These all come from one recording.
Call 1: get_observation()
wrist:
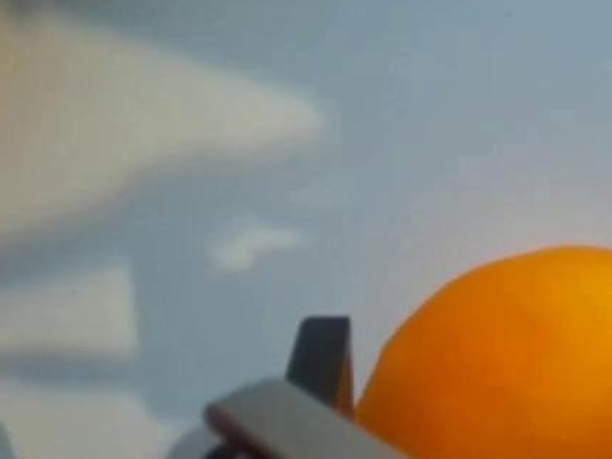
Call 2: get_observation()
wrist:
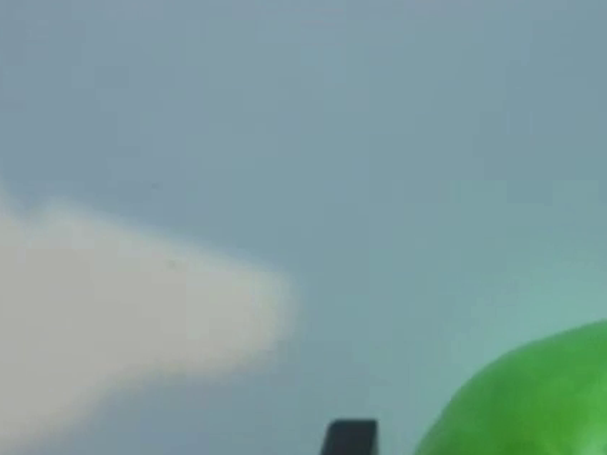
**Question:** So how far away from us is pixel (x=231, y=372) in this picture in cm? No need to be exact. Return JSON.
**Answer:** {"answer_cm": 20}

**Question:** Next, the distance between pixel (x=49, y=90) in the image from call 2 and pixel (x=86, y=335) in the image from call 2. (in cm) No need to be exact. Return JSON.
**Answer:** {"answer_cm": 5}

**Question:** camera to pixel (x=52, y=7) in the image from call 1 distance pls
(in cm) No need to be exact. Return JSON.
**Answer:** {"answer_cm": 19}

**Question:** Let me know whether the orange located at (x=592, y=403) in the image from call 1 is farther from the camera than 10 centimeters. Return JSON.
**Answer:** {"answer": true}

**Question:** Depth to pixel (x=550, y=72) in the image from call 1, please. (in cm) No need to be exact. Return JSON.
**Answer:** {"answer_cm": 19}

